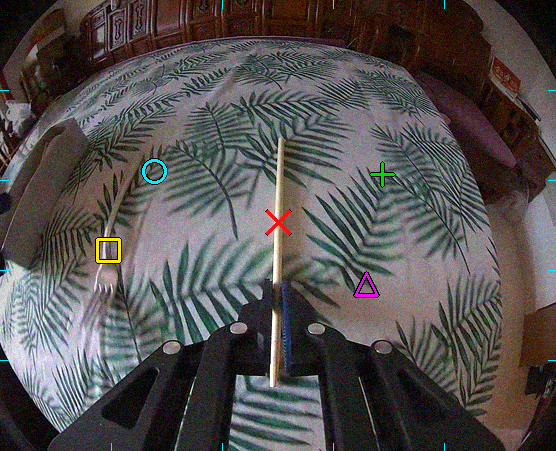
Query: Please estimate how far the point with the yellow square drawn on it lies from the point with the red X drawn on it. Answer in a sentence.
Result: Going straight from the point with the yellow square drawn on it to the point with the red X drawn on it covers 5.6 inches.
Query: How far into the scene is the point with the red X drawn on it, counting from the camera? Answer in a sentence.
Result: From the lens, the point with the red X drawn on it is about 5.8 inches away.
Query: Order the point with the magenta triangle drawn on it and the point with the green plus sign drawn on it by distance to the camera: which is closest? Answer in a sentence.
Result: In this photo, of the point with the magenta triangle drawn on it and the point with the green plus sign drawn on it, the one closer to the camera is the point with the magenta triangle drawn on it.
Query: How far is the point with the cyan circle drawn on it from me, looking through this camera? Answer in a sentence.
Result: Looking through the camera, the point with the cyan circle drawn on it is about 6.7 inches away.
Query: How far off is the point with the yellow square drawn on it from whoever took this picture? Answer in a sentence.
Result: The estimated depth of the point with the yellow square drawn on it from the camera is 5.4 inches.
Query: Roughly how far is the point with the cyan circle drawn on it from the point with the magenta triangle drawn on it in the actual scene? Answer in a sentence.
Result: Measured in 3D, the distance from the point with the cyan circle drawn on it to the point with the magenta triangle drawn on it is 7.9 inches.
